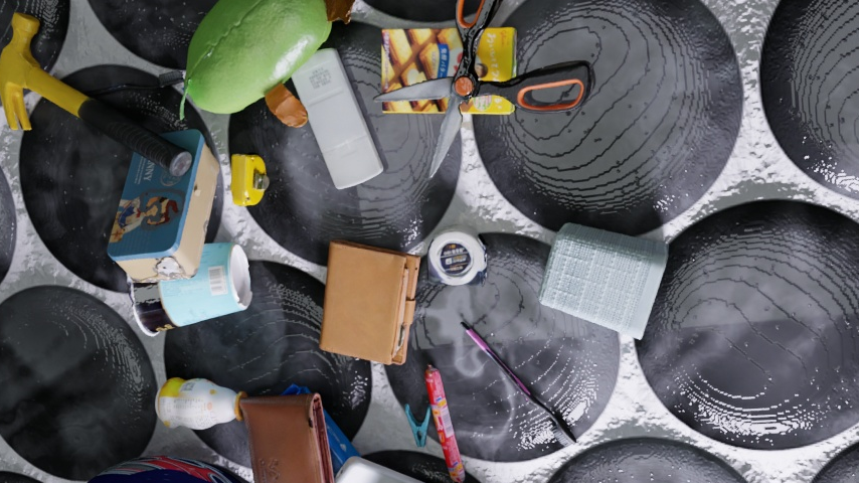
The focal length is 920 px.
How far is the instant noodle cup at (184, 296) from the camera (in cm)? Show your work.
Edge pixels: (133, 305), (249, 271)
Actual size: about 14.1 cm
Apparent size = sqrt((249 - 133)^2 + (305 - 271)^2) = 121 px
Depth = focal length * actual size / apparent size = 920 * 14.1 / 121 = 107.2 cm
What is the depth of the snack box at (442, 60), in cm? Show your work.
Edge pixels: (381, 70), (516, 70)
Actual size: about 14.2 cm
Apparent size = 516 - 381 = 135 px
Depth = focal length * actual size / apparent size = 920 * 14.2 / 135 = 96.8 cm
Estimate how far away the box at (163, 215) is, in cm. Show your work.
Edge pixels: (184, 130), (146, 282)
Actual size: about 17.5 cm
Apparent size = sqrt((184 - 146)^2 + (282 - 130)^2) = 157 px
Depth = focal length * actual size / apparent size = 920 * 17.5 / 157 = 102.5 cm
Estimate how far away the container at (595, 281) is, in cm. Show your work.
Edge pixels: (548, 257), (657, 293)
Actual size: about 11.9 cm
Apparent size = sqrt((657 - 548)^2 + (293 - 257)^2) = 115 px
Depth = focal length * actual size / apparent size = 920 * 11.9 / 115 = 95.2 cm
